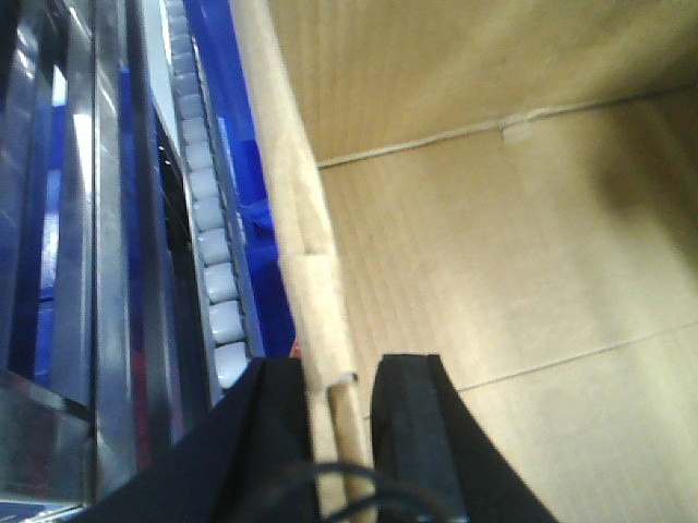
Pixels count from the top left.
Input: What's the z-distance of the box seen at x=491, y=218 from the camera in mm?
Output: roughly 321 mm
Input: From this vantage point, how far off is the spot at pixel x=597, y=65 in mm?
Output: roughly 312 mm
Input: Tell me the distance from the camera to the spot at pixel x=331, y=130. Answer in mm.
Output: roughly 294 mm
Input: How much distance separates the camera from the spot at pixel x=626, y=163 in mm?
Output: roughly 347 mm
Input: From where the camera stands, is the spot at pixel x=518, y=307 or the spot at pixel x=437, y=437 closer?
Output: the spot at pixel x=437, y=437
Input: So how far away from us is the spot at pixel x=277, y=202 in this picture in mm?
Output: roughly 105 mm
